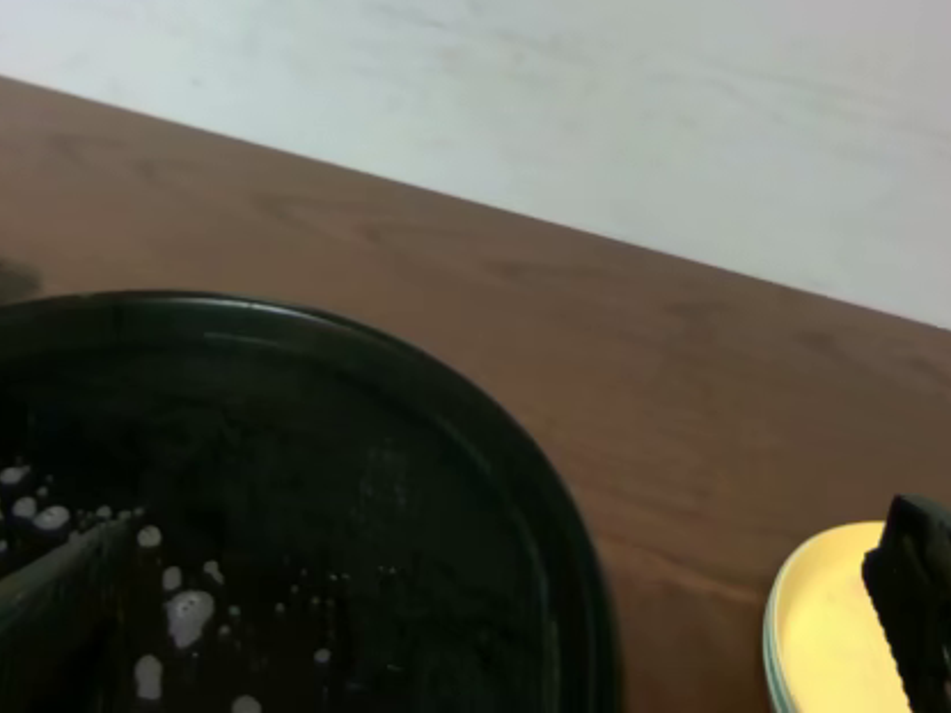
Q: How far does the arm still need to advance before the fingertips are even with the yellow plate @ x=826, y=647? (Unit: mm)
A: 138mm.
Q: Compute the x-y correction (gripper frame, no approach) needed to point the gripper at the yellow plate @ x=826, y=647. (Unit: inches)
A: Right by 5.2in; down by 7.0in.
